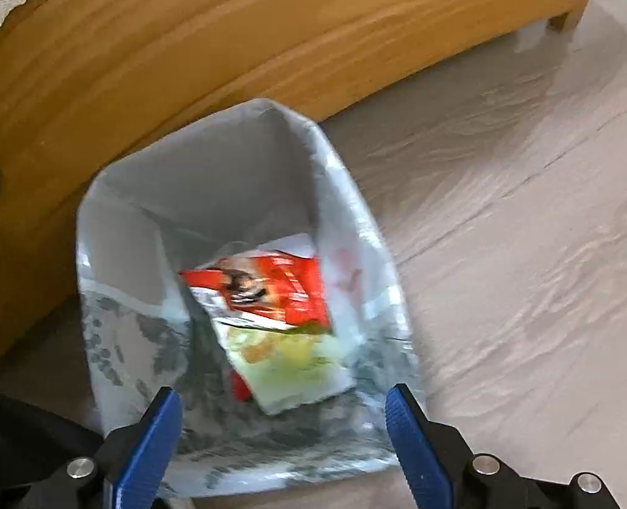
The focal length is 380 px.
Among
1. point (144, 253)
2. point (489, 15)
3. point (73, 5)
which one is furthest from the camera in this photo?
point (489, 15)

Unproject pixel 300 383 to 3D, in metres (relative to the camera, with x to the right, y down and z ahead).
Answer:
(-0.011, 0.123, 0.351)

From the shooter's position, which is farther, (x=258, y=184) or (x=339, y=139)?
(x=339, y=139)

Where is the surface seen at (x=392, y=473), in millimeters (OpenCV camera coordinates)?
(88, 230, 351)

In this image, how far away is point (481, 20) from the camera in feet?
1.295

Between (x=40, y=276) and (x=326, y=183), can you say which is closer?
(x=326, y=183)

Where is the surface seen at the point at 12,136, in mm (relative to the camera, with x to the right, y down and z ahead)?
(-205, -90, 193)

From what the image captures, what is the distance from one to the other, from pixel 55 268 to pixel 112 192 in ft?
0.452

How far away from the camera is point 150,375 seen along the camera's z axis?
27.0cm

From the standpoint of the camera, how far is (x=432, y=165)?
1.480 ft

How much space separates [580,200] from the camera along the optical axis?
1.375 feet

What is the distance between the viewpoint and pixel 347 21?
0.991 feet

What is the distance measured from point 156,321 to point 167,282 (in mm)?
49

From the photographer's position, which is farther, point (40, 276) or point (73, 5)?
point (40, 276)

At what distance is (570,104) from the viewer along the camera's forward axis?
469 millimetres

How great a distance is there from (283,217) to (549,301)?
321 mm

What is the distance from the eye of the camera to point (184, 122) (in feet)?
0.984

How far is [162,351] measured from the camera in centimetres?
29.8

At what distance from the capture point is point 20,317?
359 millimetres

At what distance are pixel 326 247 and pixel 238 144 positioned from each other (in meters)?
0.130

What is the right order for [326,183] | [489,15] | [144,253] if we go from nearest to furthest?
[326,183]
[144,253]
[489,15]

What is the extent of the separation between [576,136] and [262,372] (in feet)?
1.786

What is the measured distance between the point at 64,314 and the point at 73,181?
253mm
